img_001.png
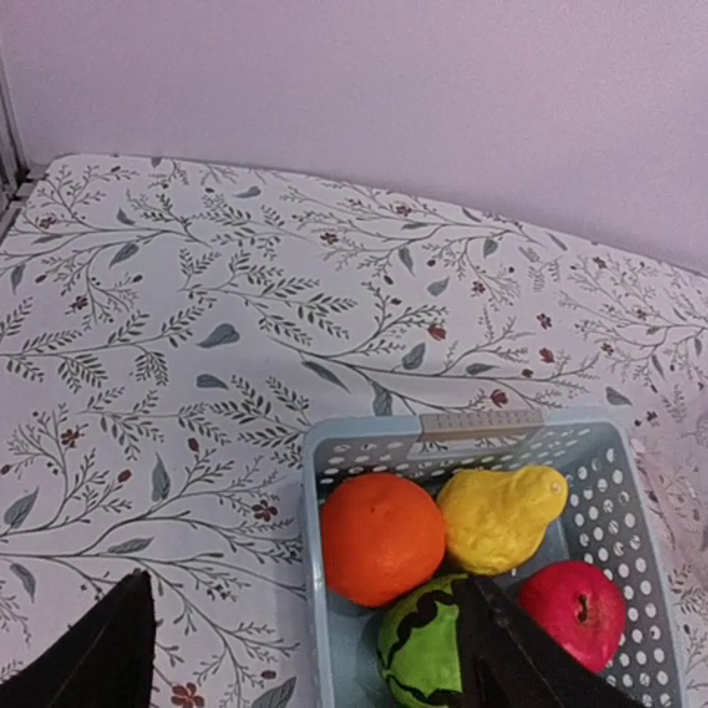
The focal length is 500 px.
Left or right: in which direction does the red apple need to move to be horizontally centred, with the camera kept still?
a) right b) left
b
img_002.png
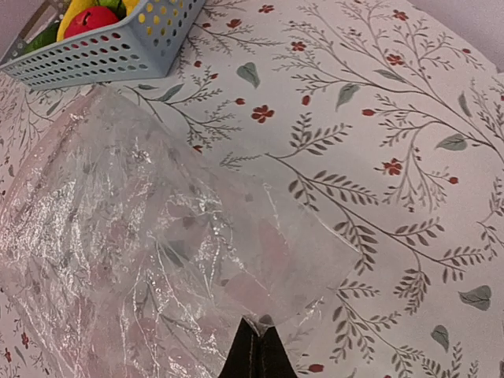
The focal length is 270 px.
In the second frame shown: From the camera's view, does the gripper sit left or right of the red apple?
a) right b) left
a
